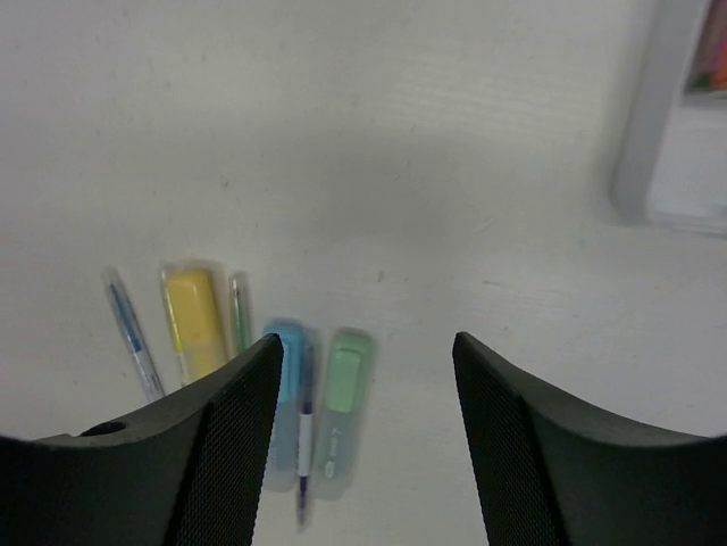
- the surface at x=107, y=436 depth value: 6.9cm
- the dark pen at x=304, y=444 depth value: 29.4cm
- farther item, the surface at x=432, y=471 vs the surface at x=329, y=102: the surface at x=432, y=471
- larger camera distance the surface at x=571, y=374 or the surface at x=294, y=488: the surface at x=294, y=488
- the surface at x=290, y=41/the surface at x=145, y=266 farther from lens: the surface at x=145, y=266
